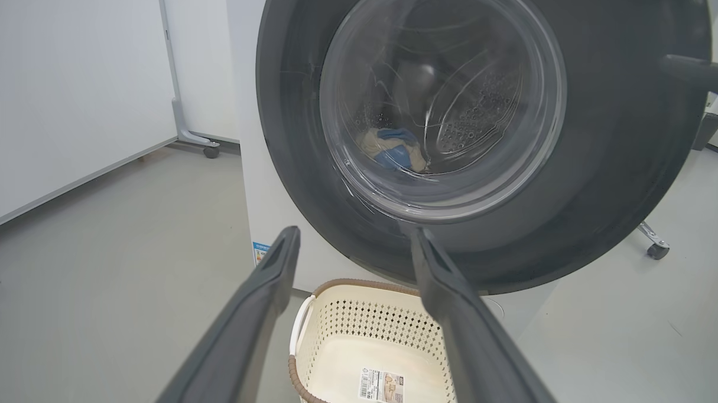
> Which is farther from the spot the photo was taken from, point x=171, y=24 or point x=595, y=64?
Point x=171, y=24 lies farther out.
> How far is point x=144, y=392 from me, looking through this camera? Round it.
19 inches, roughly.
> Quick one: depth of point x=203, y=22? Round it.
The depth is 40 inches.
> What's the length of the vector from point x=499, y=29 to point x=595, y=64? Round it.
About 5 inches, straight-line.
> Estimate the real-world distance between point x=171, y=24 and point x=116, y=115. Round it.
The distance is about 16 inches.
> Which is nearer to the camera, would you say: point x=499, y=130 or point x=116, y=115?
Should be point x=499, y=130.
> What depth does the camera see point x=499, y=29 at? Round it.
About 14 inches from the camera.
